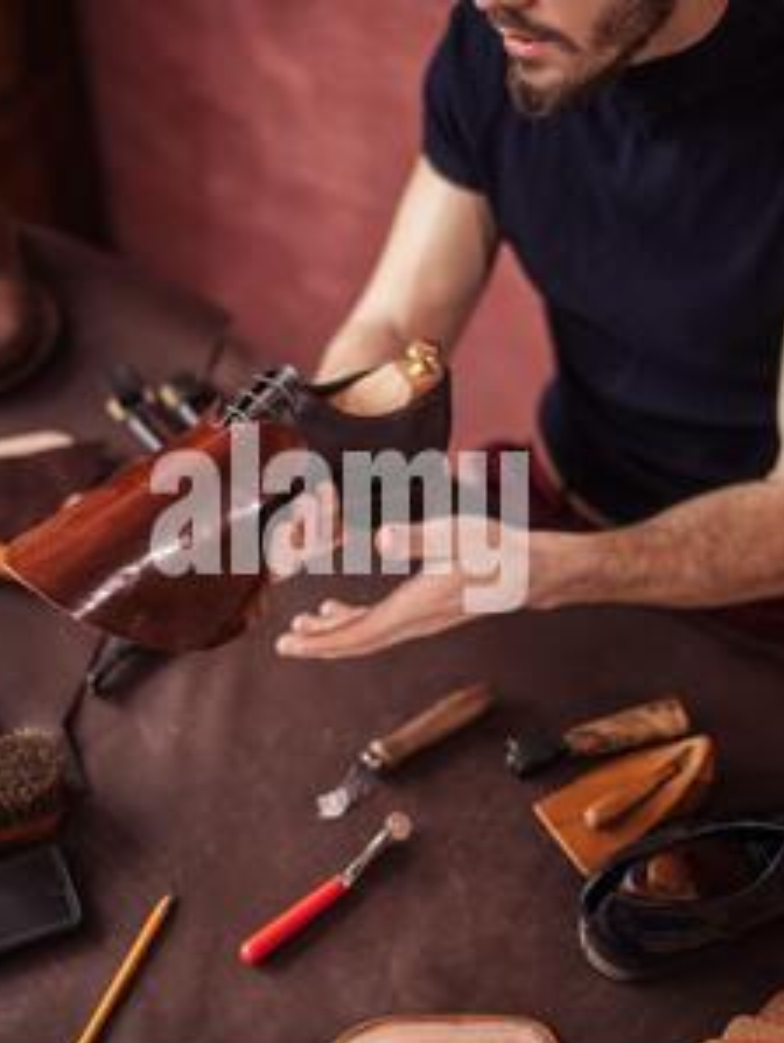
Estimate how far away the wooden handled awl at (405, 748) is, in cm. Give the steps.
Opposite edges: (316, 808), (485, 686)
Physical span ≈ 17.5 cm
Span in pixels = √((485 - 316)² + (808 - 686)²) = 208 px
Focal length ≈ 1590 px
Distance = focal length · physical span / span in pixels = 1590 · 17.5 / 208 = 133.8 cm
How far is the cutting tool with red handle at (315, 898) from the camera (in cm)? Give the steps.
Opposite edges: (243, 963), (410, 818)
Physical span ≈ 17.3 cm
Span in pixels = √((410 - 243)² + (963 - 818)²) = 221 px
Distance = focal length · physical span / span in pixels = 1590 · 17.3 / 221 = 124.5 cm
